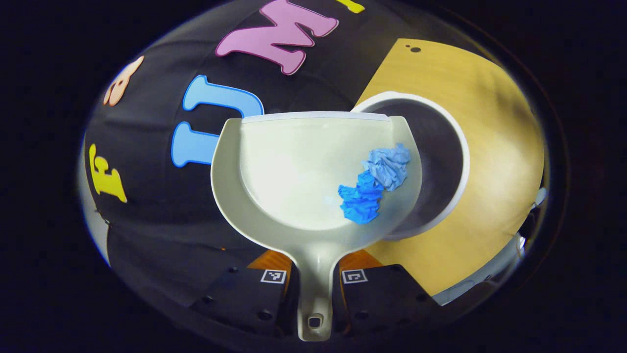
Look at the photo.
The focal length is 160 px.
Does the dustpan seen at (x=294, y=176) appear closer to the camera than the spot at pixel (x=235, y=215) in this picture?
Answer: no
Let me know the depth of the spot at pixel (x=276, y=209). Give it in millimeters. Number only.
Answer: 147
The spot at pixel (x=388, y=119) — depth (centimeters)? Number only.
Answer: 14.9
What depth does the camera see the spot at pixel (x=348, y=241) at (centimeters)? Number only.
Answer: 11.4
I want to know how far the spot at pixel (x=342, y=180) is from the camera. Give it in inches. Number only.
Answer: 5.9
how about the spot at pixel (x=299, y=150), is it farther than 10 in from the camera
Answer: no
